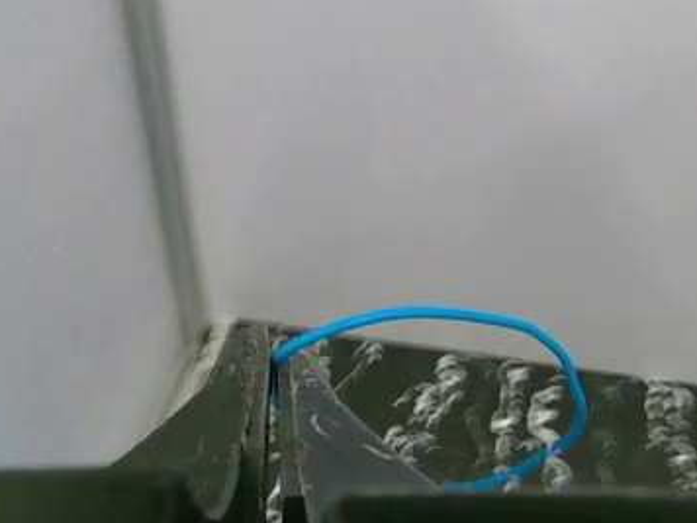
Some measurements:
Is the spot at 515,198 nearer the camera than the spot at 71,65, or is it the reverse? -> The spot at 71,65
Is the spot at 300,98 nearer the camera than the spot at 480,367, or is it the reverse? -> The spot at 300,98
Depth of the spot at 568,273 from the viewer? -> 82.0 cm
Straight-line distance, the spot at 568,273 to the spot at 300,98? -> 33.5 cm
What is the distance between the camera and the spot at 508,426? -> 83.7 cm
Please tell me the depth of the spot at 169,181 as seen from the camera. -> 81.0 cm
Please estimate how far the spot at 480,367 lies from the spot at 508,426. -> 8.6 cm
